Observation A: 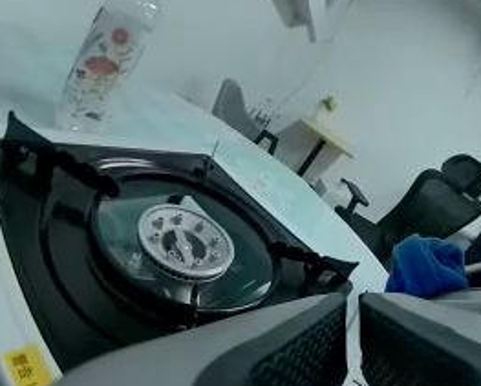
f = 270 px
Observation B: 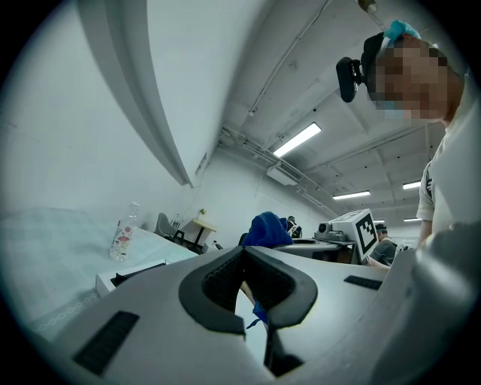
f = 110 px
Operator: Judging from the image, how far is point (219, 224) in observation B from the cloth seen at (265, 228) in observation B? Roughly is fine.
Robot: 3.04 m
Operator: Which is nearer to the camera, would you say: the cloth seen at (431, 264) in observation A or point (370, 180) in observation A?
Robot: The cloth seen at (431, 264) in observation A sits closer.
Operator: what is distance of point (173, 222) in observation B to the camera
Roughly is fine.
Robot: Somewhere near 2.46 m.
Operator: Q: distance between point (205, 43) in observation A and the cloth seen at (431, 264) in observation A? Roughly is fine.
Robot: It comes to 1.39 m.
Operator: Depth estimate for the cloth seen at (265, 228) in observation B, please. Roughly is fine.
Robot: Somewhere near 0.15 m.
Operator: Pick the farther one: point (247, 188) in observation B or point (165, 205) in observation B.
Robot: Point (247, 188) in observation B is further away.
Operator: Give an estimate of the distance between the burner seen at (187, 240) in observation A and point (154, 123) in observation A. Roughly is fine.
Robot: Approximately 0.40 m.
